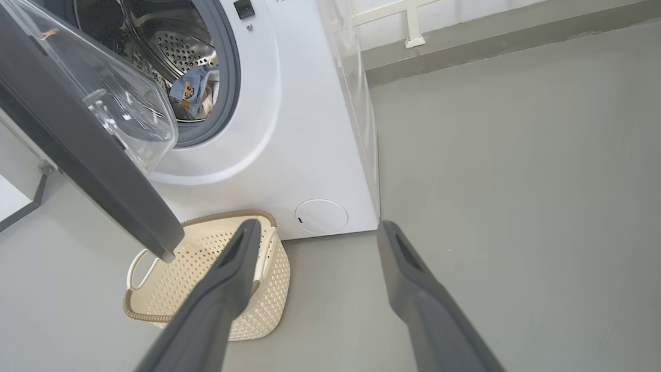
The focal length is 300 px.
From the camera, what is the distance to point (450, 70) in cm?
106.8

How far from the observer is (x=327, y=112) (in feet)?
1.39

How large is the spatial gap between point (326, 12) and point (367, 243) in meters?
0.41

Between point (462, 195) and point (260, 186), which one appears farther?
point (462, 195)

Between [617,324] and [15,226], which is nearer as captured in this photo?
[617,324]

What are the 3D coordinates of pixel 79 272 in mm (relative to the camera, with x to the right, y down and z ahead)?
(-740, 258, 804)

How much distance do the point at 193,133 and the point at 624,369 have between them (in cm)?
66.4

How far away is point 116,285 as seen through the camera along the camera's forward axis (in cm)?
71.4

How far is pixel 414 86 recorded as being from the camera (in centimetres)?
105.8

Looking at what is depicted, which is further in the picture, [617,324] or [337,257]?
[337,257]

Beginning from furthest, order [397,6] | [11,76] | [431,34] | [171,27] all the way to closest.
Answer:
1. [431,34]
2. [397,6]
3. [171,27]
4. [11,76]

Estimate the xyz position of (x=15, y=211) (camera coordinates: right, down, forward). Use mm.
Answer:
(-1473, 122, 1228)

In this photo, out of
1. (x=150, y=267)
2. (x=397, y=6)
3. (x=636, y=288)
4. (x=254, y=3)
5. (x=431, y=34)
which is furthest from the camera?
(x=431, y=34)

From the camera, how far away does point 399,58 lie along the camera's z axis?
1058mm

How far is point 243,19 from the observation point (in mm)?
365

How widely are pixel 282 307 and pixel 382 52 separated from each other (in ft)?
3.19

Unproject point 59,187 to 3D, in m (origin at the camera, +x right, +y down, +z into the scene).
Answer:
(-1.429, 0.010, 1.425)

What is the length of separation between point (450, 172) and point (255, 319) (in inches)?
19.73

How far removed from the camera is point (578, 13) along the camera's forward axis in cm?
94.2

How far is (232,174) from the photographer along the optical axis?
0.52m

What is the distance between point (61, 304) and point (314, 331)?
738 millimetres

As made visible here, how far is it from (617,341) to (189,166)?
2.209 ft

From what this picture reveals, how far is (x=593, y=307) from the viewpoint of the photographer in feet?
1.30
